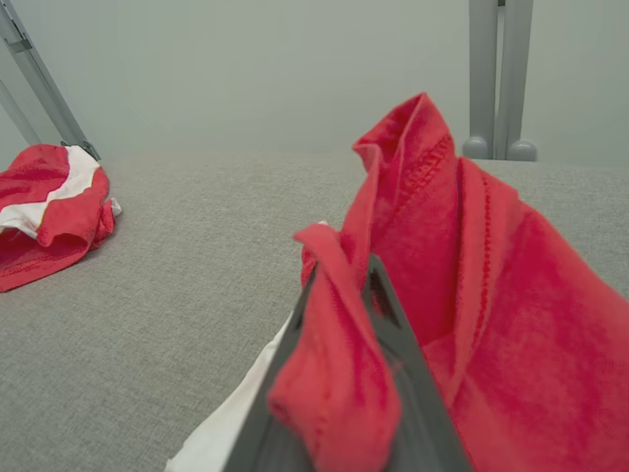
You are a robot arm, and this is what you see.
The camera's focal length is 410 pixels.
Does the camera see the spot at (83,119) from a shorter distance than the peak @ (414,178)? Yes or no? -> No.
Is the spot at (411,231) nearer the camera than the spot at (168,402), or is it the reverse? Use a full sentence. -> Of the spot at (411,231) and the spot at (168,402), the shallower in depth is the spot at (411,231).
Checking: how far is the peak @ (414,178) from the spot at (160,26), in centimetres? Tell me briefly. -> Straight-line distance, the peak @ (414,178) to the spot at (160,26): 82.8 centimetres.
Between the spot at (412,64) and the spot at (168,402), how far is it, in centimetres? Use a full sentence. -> The distance from the spot at (168,402) to the spot at (412,64) is 58.0 centimetres.
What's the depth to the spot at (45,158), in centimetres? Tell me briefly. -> The depth of the spot at (45,158) is 49.2 centimetres.
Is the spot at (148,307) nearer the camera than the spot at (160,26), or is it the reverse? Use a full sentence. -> Of the spot at (148,307) and the spot at (160,26), the camera is closer to the spot at (148,307).
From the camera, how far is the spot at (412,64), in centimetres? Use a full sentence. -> The camera's distance to the spot at (412,64) comes out to 61.6 centimetres.
